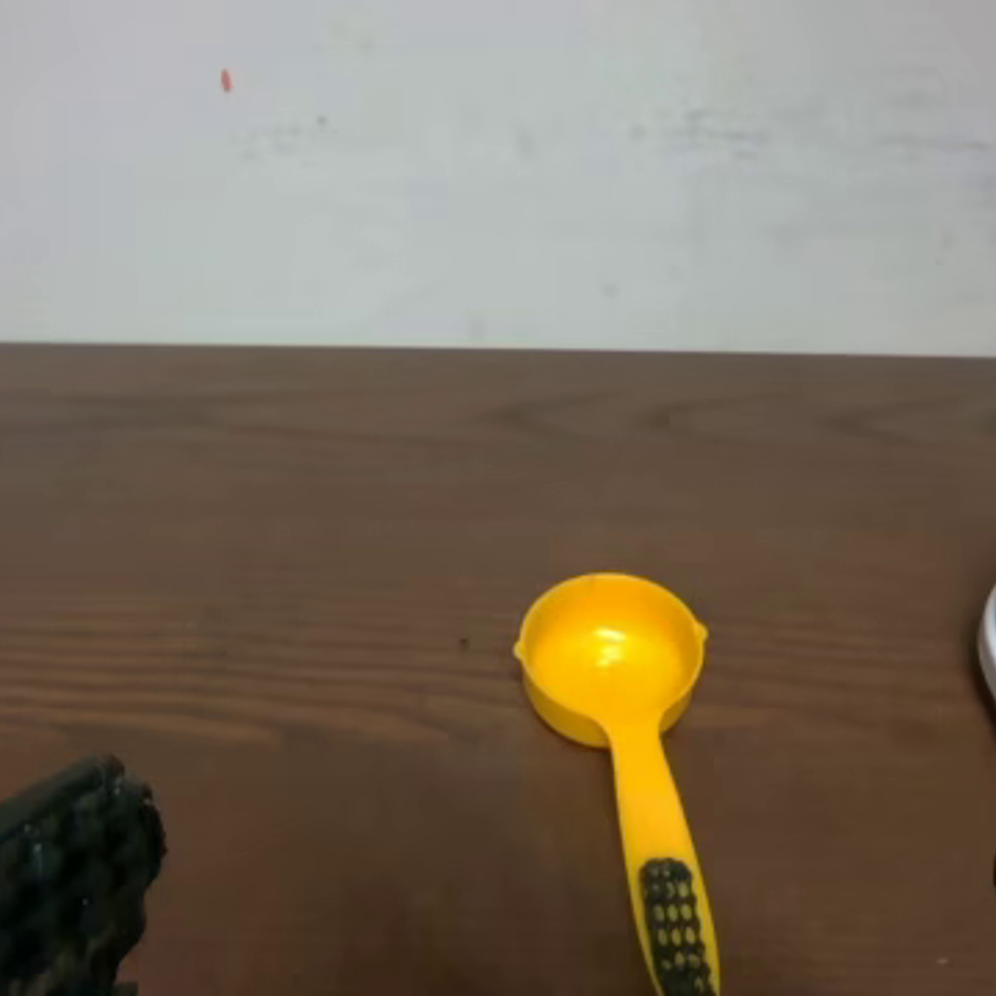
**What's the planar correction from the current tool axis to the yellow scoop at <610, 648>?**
0.009 m to the right; 0.134 m down

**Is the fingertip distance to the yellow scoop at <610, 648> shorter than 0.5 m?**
Yes

